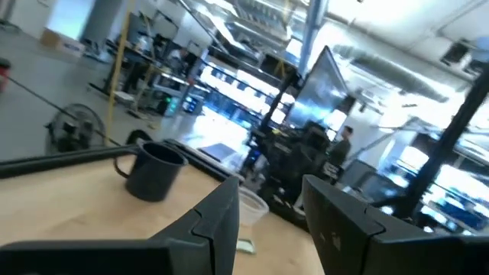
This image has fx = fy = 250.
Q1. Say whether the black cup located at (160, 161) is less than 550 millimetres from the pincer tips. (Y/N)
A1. Y

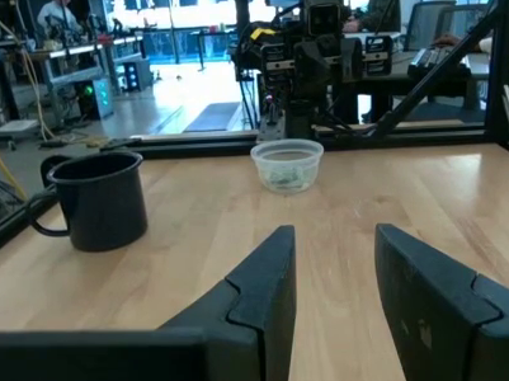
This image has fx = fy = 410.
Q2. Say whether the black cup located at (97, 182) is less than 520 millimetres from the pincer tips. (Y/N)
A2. Y

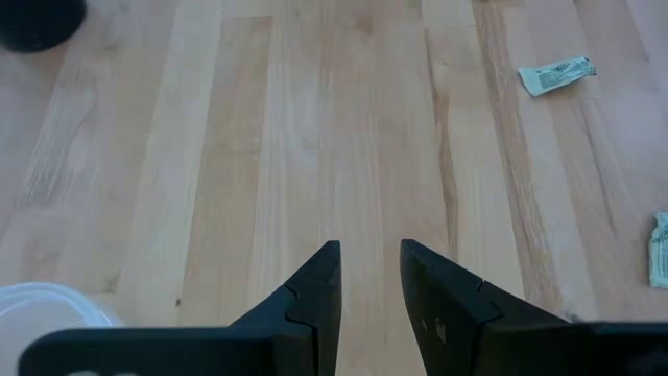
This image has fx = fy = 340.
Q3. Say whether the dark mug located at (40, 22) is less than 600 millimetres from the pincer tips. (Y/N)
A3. Y

